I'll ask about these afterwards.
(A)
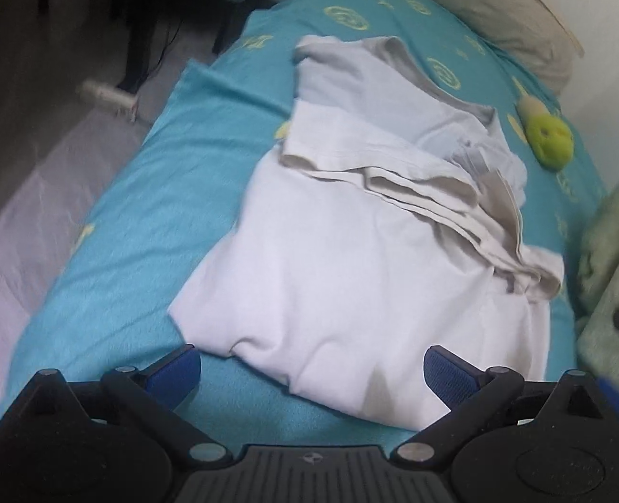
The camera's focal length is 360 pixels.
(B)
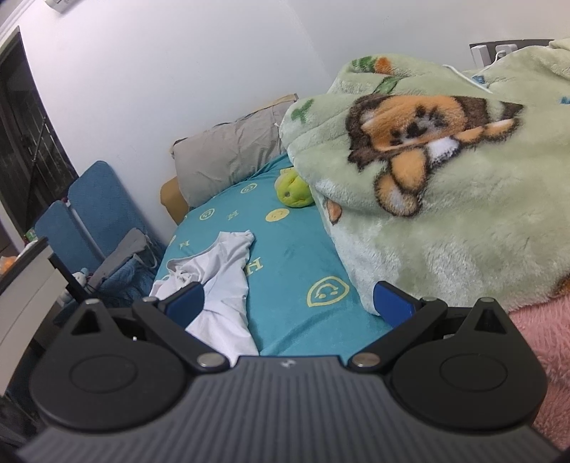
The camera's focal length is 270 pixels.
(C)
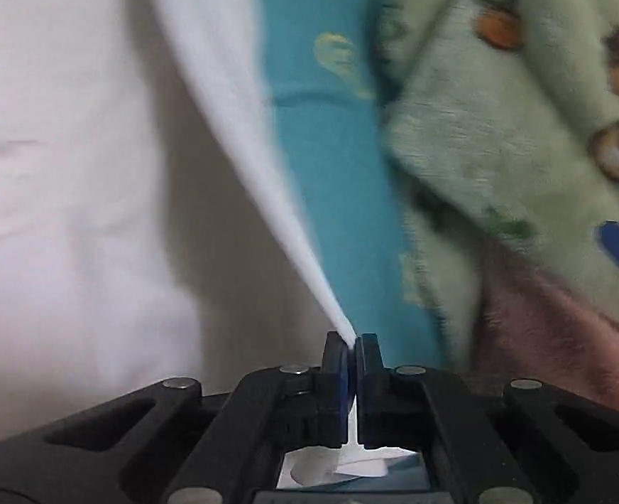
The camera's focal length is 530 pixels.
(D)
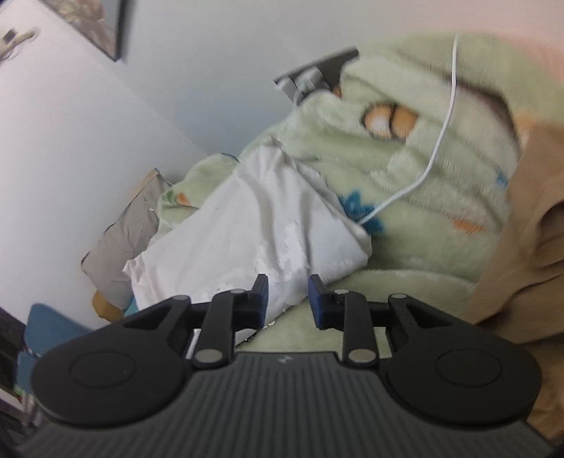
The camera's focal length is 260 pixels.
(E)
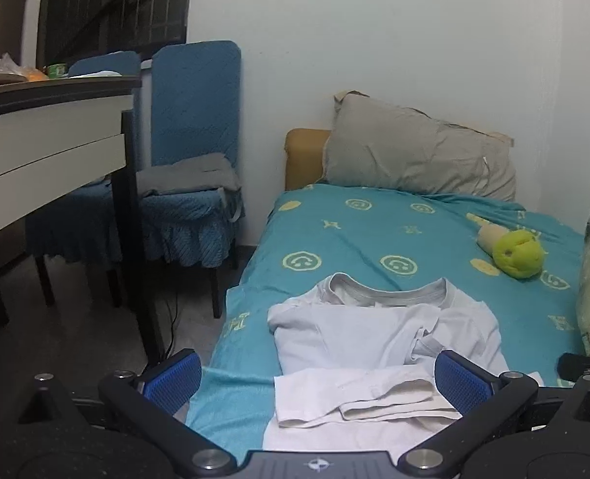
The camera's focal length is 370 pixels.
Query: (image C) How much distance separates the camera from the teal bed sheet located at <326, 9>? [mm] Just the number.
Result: 451
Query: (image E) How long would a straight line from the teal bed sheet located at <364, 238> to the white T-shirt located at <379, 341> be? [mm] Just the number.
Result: 414
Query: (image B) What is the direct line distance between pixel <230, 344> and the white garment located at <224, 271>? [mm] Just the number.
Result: 218
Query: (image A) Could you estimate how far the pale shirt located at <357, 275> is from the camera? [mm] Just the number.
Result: 236
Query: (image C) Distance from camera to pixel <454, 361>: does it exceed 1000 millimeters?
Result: No
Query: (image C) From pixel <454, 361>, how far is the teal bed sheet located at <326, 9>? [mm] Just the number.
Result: 335
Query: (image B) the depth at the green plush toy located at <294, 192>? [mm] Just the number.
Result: 724
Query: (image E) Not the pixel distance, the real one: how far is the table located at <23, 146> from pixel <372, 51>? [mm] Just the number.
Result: 1208
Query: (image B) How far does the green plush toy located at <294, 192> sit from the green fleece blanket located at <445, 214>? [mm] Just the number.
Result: 576
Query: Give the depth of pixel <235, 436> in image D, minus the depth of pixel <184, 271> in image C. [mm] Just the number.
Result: -225
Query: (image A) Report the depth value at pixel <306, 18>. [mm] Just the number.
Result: 451
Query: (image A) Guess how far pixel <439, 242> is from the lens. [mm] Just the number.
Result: 286
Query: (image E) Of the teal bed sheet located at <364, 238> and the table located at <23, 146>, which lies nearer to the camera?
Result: table
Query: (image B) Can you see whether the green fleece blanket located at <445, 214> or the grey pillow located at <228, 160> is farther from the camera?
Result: grey pillow
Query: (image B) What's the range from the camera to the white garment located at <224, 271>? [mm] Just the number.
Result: 559
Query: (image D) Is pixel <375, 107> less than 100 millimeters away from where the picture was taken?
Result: No
